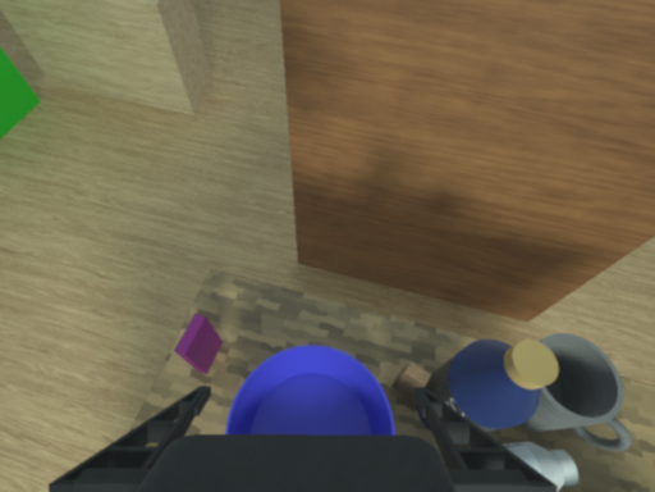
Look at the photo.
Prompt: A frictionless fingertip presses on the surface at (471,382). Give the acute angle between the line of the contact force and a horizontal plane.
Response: 28°

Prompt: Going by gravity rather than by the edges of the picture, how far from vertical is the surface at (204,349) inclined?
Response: 0°

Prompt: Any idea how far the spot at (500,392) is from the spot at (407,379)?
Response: 11.7 centimetres

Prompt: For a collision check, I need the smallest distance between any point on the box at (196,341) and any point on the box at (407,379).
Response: 20.3 centimetres

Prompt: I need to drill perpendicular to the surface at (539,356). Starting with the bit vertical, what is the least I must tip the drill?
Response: 0°

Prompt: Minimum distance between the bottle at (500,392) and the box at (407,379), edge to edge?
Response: 0.4 centimetres

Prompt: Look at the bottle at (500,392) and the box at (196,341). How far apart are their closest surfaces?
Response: 23.2 centimetres

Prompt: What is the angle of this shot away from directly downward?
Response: 32°

